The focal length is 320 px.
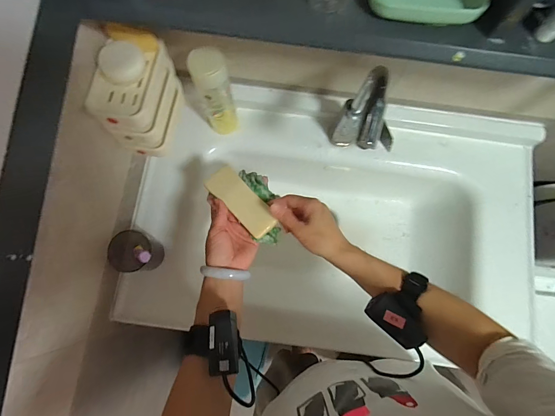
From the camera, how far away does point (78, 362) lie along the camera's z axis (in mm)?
513

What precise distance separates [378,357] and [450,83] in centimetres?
52.7

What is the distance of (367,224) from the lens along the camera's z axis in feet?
2.675

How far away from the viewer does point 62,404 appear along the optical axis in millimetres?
482

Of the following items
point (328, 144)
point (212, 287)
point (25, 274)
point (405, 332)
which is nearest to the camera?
point (25, 274)

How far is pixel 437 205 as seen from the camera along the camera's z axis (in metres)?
0.723

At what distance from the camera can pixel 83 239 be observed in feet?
1.619

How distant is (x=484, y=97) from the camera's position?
2.017ft

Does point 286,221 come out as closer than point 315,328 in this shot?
Yes

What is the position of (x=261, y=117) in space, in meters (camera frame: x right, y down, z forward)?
(-0.033, -0.195, 0.688)

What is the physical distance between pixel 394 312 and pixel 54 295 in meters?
0.451

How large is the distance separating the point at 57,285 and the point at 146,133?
255mm

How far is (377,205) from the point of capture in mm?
798

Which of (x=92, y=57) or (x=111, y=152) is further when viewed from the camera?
(x=111, y=152)

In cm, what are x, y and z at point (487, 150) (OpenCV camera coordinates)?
(45.5, -12.4, 69.5)

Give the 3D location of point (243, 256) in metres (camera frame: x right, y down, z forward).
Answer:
(-0.050, 0.072, 0.476)

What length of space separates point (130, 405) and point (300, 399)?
436 mm

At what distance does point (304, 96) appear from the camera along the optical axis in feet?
2.194

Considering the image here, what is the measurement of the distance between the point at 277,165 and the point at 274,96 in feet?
0.476

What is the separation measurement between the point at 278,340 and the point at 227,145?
408 millimetres

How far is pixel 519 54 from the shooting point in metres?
0.360

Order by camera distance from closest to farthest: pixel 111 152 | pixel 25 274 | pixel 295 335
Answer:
pixel 25 274, pixel 111 152, pixel 295 335

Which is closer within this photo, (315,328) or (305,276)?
(315,328)
